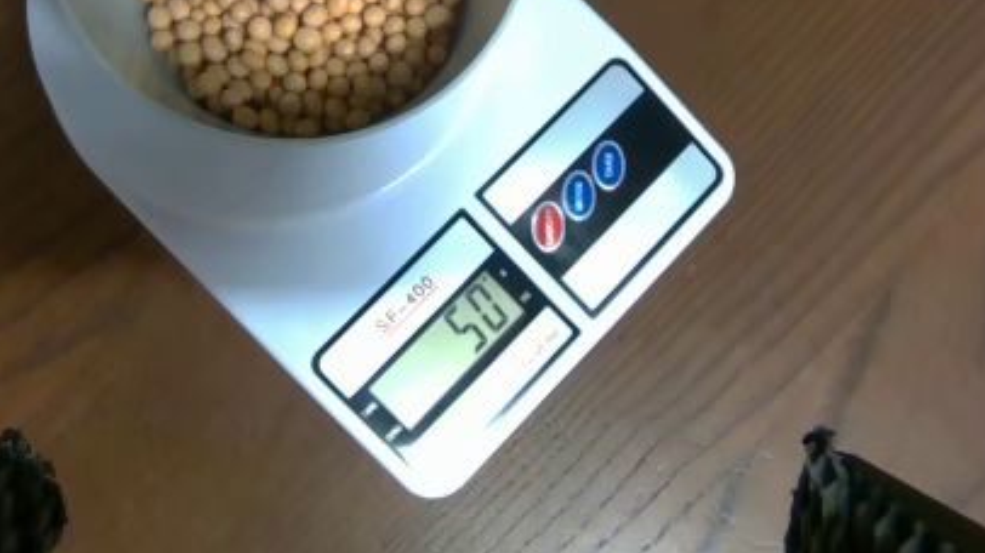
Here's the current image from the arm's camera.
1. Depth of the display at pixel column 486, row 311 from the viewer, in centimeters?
24.8 centimeters
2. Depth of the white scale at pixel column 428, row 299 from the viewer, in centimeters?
24.6 centimeters
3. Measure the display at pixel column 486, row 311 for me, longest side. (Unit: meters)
0.050 meters
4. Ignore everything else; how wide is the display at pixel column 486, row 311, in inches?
0.7 inches
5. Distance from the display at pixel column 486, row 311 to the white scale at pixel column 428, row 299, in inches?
0.7 inches
